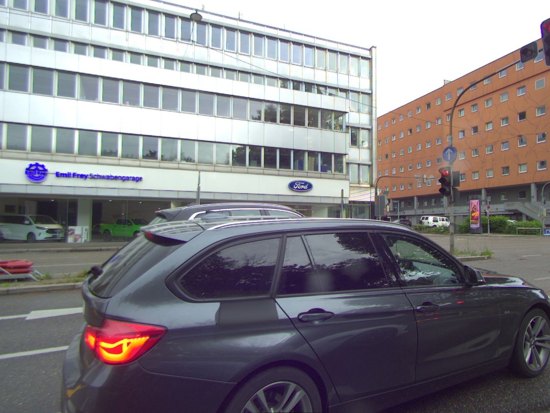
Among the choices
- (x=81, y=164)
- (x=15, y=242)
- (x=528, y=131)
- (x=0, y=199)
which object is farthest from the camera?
(x=528, y=131)

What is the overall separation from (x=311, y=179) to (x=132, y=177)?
13.2m

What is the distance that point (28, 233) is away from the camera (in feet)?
78.1

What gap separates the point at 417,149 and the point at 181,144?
6083 cm

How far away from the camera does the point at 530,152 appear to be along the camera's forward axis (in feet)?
164

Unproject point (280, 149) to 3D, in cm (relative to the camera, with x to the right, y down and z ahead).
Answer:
(52, -487, 3046)

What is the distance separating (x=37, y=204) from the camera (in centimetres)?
3425

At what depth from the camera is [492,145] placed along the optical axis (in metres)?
56.0

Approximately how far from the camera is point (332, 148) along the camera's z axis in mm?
28364

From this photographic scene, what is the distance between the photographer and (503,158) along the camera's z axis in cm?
5394

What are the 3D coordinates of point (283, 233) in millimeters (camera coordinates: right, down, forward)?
(60, 169, 2164)

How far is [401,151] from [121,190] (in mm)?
68577

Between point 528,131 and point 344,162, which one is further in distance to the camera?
point 528,131

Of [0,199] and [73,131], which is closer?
[73,131]

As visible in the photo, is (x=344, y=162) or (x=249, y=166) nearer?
(x=249, y=166)

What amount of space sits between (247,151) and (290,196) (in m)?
4.73

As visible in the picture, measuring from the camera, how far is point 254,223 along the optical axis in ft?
7.18

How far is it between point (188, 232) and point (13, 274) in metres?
6.80

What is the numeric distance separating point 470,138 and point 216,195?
54177mm

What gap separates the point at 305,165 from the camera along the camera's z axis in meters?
27.7

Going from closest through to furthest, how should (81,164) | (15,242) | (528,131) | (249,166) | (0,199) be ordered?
(15,242) < (81,164) < (249,166) < (0,199) < (528,131)

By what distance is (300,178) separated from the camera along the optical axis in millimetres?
27073

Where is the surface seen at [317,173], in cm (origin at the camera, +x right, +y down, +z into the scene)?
(353, -259, 2774)
